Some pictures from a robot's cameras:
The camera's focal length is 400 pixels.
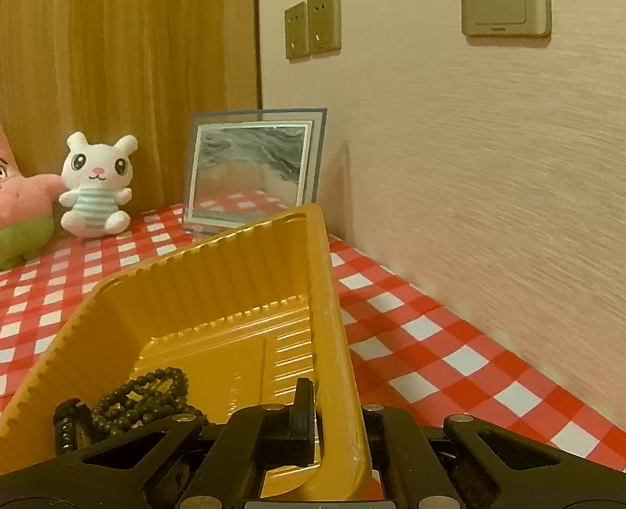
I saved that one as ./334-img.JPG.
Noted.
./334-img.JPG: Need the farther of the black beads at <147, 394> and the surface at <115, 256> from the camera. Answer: The surface at <115, 256> is deeper.
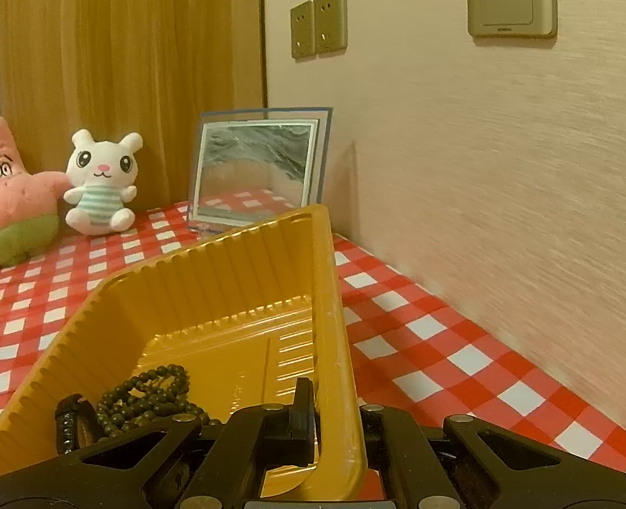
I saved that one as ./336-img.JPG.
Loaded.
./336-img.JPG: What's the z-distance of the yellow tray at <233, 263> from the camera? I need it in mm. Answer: About 292 millimetres from the camera.
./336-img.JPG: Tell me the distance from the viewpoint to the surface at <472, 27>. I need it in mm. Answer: Looks like 269 millimetres.
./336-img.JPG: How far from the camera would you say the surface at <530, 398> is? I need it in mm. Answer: 244 millimetres from the camera.
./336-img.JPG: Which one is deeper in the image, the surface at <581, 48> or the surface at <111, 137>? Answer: It would be the surface at <111, 137>.
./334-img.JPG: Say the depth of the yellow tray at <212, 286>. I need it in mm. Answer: Looks like 291 millimetres.
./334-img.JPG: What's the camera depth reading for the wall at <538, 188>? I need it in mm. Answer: The depth is 255 millimetres.
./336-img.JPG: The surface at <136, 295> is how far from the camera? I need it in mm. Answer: It's about 292 millimetres away.
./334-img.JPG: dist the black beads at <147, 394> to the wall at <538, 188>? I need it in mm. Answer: I'd say 289 millimetres.
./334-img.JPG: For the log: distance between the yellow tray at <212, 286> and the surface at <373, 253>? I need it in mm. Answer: It comes to 241 millimetres.
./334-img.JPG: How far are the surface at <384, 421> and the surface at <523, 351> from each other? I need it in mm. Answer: Looks like 256 millimetres.
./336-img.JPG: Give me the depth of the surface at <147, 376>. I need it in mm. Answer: I'd estimate 231 millimetres.
